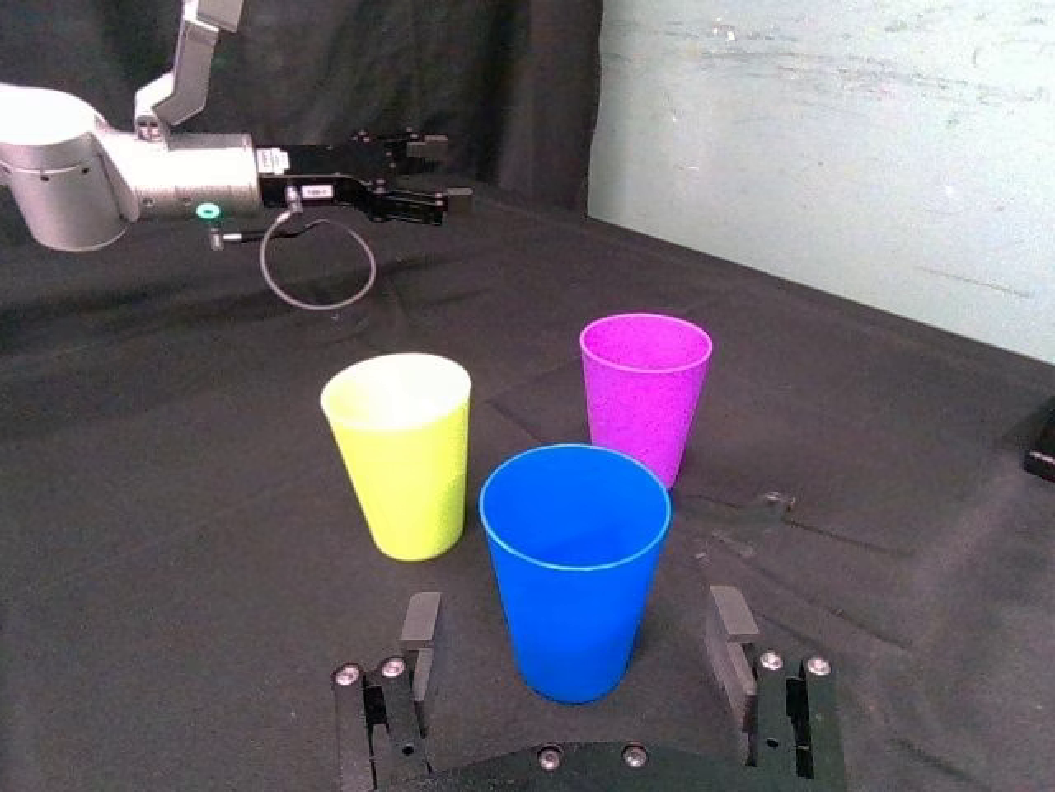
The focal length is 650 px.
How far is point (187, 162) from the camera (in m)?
0.422
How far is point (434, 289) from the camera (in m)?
0.586
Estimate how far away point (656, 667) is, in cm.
25.6
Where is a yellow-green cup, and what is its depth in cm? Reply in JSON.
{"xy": [398, 454], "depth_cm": 26.1}
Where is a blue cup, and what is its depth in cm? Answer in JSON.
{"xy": [574, 570], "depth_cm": 18.8}
